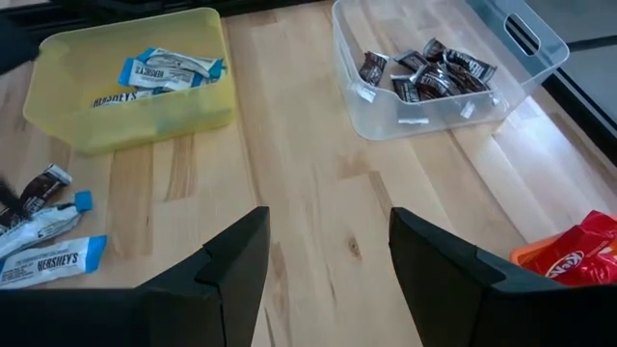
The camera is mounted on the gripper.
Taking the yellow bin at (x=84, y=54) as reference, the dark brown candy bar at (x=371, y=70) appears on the right side in the photo.
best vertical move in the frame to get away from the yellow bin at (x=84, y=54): down
